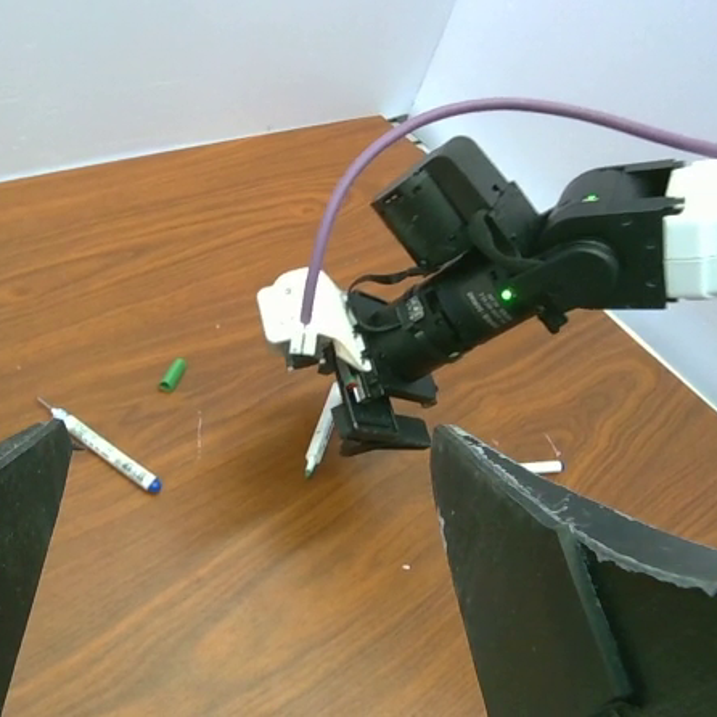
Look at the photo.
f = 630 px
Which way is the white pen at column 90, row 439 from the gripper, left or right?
left

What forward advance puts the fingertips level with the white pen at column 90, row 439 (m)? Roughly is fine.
0.18

